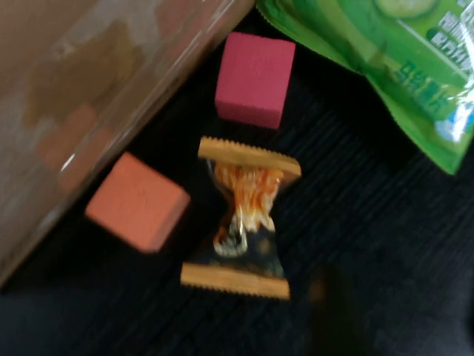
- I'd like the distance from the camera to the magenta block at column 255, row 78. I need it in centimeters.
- Its depth is about 23.3 centimeters.
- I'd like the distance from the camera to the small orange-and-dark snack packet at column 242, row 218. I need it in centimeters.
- Its depth is about 21.7 centimeters.
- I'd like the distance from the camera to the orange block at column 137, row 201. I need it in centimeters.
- Its depth is about 22.0 centimeters.
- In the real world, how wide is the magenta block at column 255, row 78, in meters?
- roughly 0.036 meters
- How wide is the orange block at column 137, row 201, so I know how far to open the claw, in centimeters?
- 4.3 centimeters
